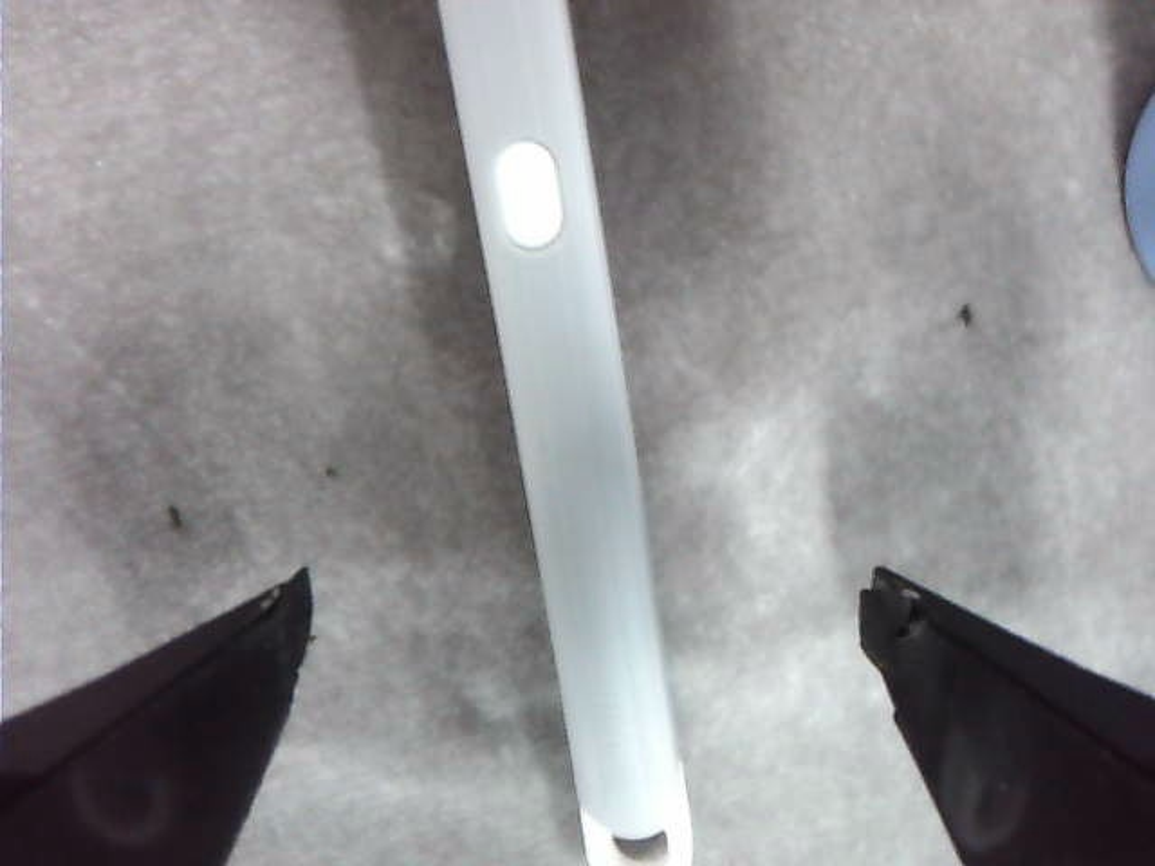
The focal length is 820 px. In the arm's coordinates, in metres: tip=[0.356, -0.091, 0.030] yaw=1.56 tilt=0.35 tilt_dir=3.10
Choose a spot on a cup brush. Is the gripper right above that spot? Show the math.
Cup brush: at (562, 453)
Spot straight below the gripper: (590, 594)
Error right in the picture ≈ -0.004 m
Error up in the picture ≈ 0.023 m
Picture right, in the arm's axes = (cos(yaw), sin(yaw)) = (cos(1.56), sin(1.56)) = (0.011, 1.000)
Picture up, in the arm's axes = (-sin(yaw), cos(yaw)) = (-1.000, 0.011)
Move = error right × picture right + error up × picture up = -0.004 × (0.011, 1.000) + 0.023 × (-1.000, 0.011) = (-0.023, -0.004) m
Goal = tip + move = (0.356, -0.091) + (-0.023, -0.004) = (0.333, -0.095) m
Length of the move = √((-0.023)² + (-0.004)²) = 0.023 m
Lined up (within 0.02 m)? 0.023 ≥ 0.02, so no
